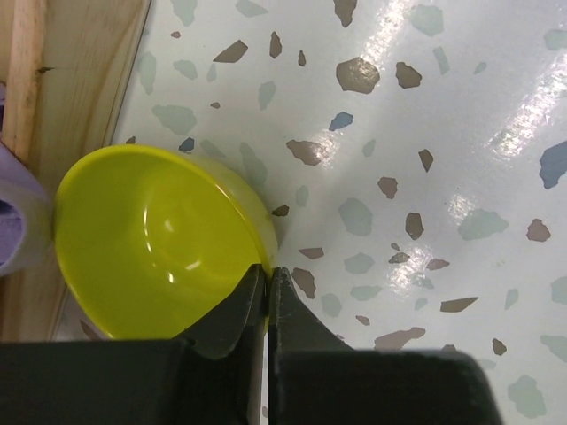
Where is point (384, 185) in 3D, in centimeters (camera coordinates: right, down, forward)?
(4.5, -1.4, 16.3)

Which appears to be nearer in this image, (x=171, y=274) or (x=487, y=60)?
(x=487, y=60)

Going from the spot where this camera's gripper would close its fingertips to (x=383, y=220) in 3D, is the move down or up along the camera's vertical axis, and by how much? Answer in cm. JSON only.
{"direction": "up", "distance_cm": 2.2}

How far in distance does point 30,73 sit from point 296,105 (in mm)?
111

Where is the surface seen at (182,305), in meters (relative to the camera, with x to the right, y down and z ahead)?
(-0.060, 0.051, 0.196)

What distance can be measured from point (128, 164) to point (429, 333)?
0.568ft

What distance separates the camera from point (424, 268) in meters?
0.17

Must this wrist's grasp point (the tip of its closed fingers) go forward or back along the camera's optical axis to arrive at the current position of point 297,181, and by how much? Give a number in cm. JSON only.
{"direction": "forward", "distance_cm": 2.8}

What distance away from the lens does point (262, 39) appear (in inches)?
6.18

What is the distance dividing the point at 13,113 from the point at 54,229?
5.3cm

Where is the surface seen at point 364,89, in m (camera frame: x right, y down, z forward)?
(0.033, -0.055, 0.151)

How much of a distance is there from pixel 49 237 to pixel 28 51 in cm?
7.8

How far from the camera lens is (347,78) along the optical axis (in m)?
0.15

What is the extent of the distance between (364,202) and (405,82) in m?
0.06

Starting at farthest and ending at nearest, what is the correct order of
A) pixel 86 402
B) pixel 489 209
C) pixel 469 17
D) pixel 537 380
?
pixel 537 380 → pixel 489 209 → pixel 469 17 → pixel 86 402

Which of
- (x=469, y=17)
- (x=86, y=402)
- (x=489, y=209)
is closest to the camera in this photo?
(x=86, y=402)

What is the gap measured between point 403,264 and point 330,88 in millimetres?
93

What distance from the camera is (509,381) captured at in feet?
0.59

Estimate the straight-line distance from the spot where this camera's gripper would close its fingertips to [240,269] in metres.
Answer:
0.05

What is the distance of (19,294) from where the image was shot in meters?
0.21

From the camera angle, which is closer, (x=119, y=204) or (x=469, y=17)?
(x=469, y=17)

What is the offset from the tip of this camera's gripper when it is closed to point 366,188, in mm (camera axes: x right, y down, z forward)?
(45, -38, 18)

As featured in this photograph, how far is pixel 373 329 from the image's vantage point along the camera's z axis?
0.637 ft

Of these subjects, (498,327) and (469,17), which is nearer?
(469,17)

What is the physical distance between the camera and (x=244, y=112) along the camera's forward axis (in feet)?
0.56

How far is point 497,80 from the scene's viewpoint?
0.14m

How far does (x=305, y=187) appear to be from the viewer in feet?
0.58
